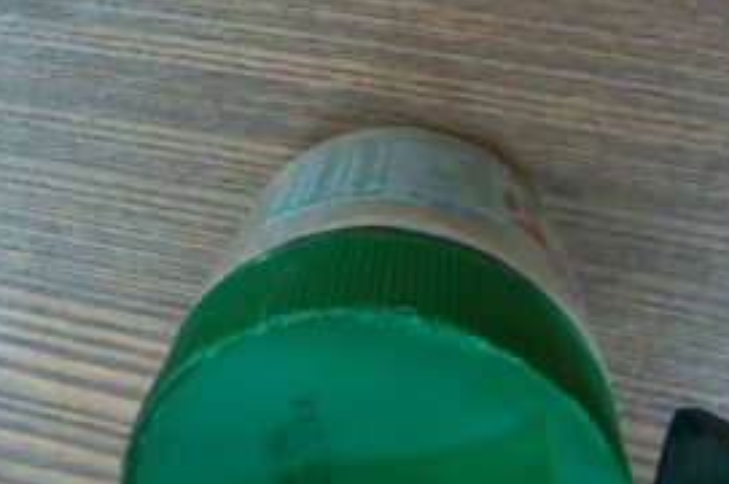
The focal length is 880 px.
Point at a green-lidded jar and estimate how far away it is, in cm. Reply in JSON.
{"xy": [380, 463], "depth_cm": 10.4}
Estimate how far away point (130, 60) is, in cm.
18.8
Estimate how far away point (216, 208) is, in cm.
19.3
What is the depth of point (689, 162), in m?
0.168
